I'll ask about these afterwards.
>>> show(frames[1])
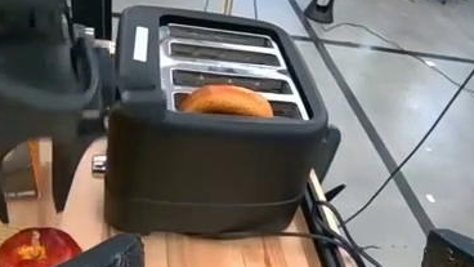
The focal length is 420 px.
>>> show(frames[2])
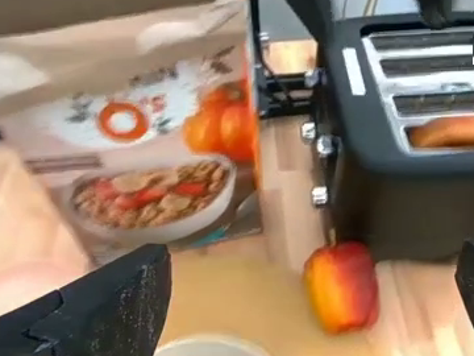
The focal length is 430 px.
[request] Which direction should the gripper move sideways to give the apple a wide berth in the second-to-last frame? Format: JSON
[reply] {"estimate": "right"}
